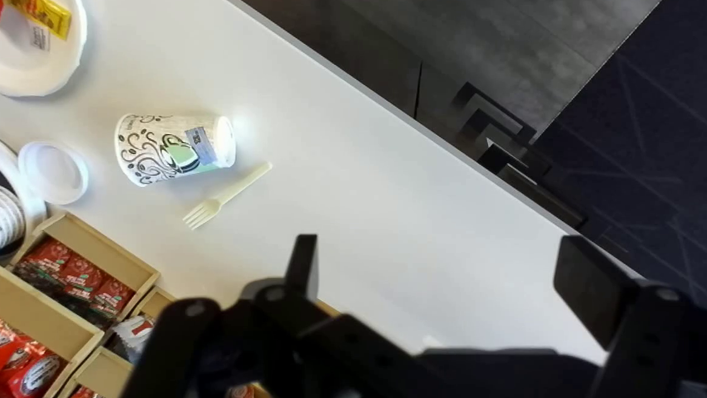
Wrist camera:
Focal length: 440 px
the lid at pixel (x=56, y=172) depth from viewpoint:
61.4 centimetres
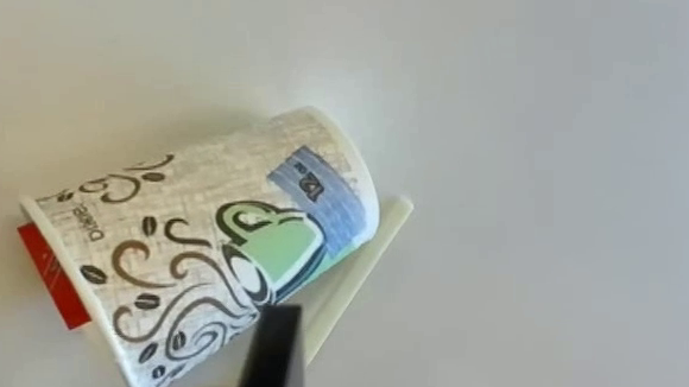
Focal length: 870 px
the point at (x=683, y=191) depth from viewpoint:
47.9 centimetres
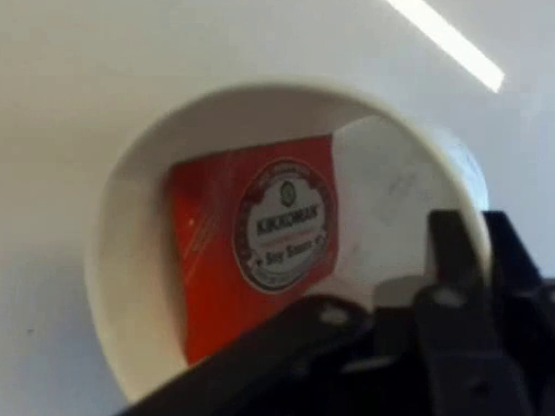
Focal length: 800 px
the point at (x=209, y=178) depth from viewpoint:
18.2 centimetres
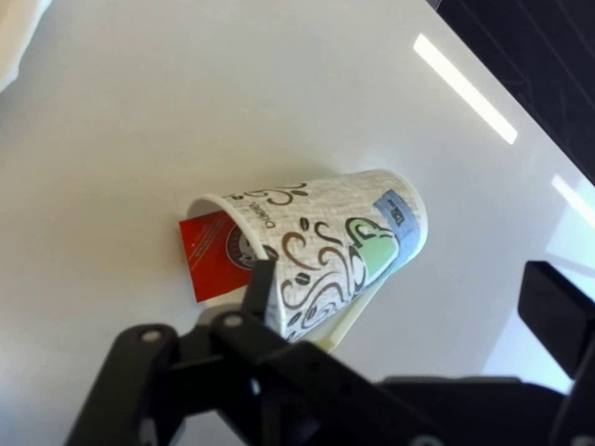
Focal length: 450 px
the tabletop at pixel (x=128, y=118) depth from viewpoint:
22.1 centimetres
